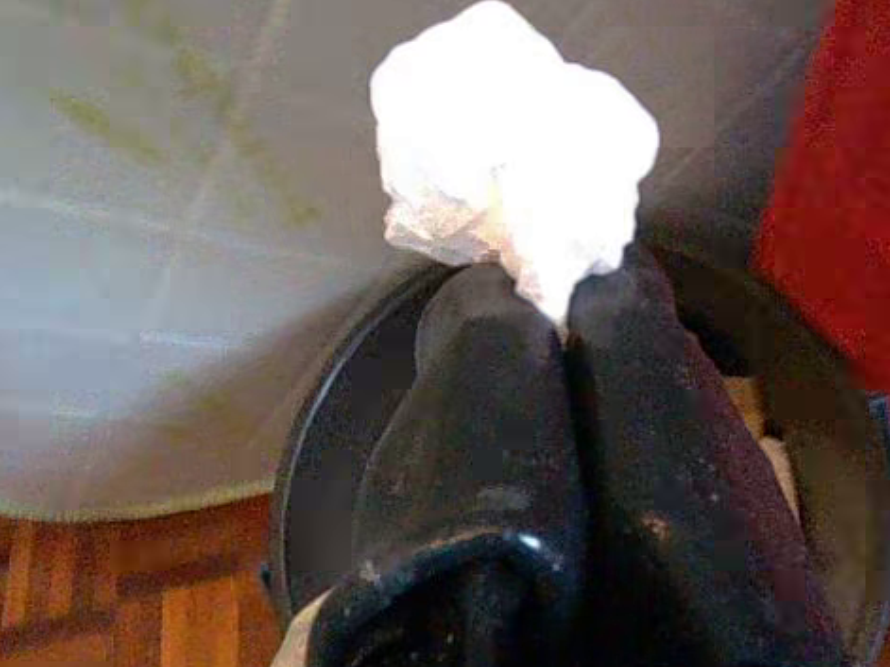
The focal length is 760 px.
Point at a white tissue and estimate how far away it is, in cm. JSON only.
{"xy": [471, 146], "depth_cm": 8.5}
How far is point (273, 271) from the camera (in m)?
0.394
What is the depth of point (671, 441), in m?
0.060
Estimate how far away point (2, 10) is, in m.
0.250
